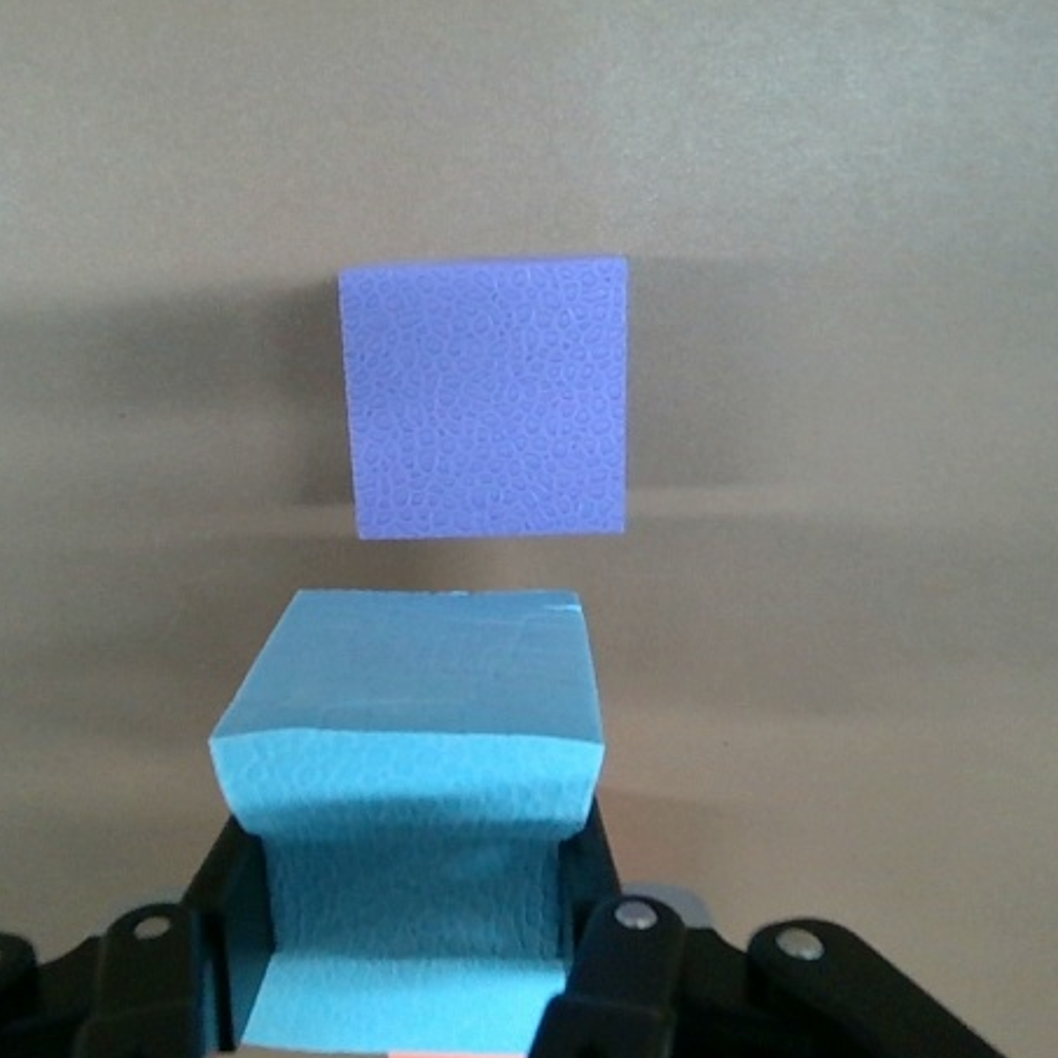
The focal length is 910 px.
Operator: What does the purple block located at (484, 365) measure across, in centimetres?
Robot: About 5.7 cm across.
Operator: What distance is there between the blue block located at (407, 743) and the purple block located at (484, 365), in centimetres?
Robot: Somewhere around 8.1 cm.
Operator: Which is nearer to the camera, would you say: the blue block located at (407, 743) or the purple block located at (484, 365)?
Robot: the blue block
